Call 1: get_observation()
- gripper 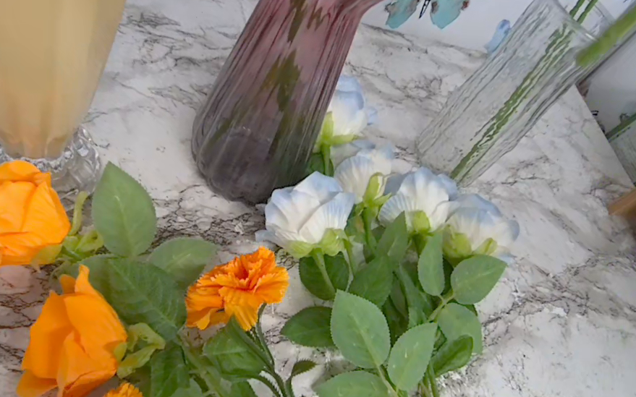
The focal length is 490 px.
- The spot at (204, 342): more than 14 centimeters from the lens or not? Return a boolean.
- true
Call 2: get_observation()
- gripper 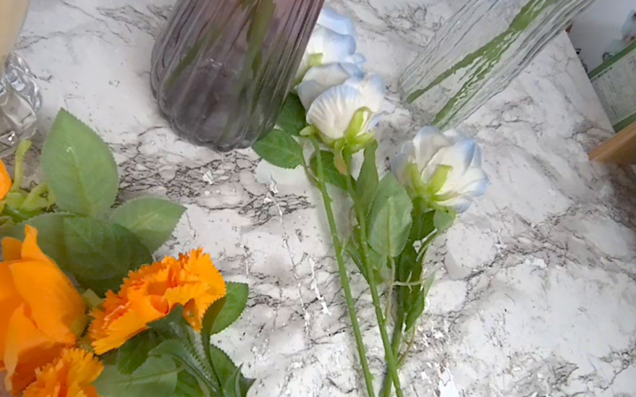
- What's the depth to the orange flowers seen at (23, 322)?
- 22 centimeters
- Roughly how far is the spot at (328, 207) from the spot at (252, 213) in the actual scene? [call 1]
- 8 centimeters
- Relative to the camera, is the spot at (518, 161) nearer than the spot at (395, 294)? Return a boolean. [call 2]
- false
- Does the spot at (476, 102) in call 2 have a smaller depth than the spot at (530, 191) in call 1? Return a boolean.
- true
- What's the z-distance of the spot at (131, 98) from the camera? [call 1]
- 43 centimeters
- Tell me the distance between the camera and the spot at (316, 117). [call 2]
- 40 centimeters
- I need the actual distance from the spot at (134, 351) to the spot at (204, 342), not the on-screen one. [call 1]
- 4 centimeters
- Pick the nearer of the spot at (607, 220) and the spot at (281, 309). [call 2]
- the spot at (281, 309)
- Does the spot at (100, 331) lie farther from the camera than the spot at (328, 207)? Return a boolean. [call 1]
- false
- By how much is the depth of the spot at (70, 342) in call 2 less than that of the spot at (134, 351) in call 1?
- 5 centimeters
